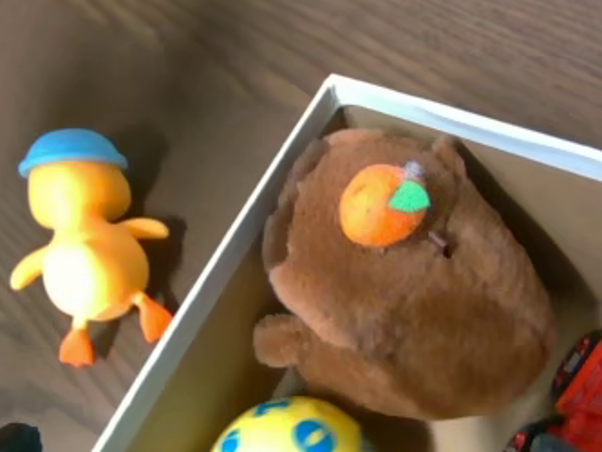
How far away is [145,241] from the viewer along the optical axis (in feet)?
1.030

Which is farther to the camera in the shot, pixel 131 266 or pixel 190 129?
pixel 190 129

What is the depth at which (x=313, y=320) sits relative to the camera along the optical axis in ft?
0.562

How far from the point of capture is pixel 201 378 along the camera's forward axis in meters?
0.197

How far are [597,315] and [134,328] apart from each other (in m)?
0.211

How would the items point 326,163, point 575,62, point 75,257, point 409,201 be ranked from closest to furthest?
1. point 409,201
2. point 326,163
3. point 75,257
4. point 575,62

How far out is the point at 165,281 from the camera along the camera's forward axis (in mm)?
300

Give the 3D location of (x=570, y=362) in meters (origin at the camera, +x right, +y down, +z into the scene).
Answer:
(0.099, 0.051, 0.217)

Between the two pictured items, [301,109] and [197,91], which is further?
[197,91]

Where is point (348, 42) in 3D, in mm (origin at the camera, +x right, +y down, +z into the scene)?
(26, -103, 338)

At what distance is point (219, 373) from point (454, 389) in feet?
0.263

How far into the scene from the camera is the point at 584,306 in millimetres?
238

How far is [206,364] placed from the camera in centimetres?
19.7

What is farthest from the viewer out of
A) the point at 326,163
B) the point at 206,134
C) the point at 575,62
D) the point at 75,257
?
the point at 206,134

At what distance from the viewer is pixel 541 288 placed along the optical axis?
0.613 feet

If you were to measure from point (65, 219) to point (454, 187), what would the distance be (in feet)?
0.631

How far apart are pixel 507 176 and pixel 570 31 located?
6.19 inches

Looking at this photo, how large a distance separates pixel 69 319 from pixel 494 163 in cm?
22.9

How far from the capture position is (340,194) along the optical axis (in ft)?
0.572

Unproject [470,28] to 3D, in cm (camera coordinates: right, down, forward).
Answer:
(8.9, -10.4, 32.1)

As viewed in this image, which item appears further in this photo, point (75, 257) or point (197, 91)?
point (197, 91)

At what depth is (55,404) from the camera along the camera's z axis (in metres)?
0.285
